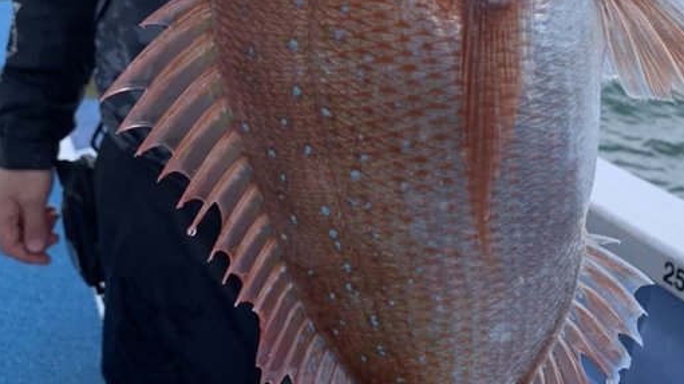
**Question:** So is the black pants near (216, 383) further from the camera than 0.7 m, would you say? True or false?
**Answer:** True.

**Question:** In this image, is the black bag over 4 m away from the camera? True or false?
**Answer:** False.

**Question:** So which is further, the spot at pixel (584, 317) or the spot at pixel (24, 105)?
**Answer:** The spot at pixel (24, 105) is farther.

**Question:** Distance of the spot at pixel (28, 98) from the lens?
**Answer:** Around 1.65 m.

